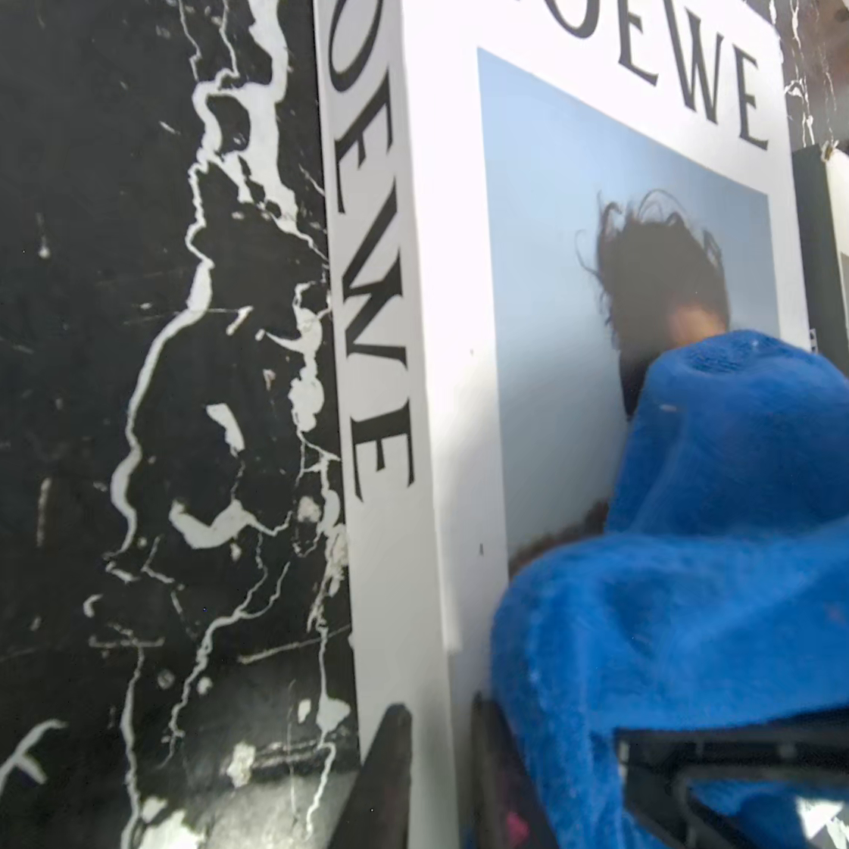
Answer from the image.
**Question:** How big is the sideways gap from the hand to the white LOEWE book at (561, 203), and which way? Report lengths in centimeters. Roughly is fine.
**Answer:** right: 3 centimeters

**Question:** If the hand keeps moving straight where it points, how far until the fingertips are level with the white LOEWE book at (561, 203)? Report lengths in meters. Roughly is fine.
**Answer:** 0.08 meters

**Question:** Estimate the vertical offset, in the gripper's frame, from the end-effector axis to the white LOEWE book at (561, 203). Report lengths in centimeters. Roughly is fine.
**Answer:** up: 8 centimeters

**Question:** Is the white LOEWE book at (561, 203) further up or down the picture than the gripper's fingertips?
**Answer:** up

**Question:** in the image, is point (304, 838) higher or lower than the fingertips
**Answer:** lower

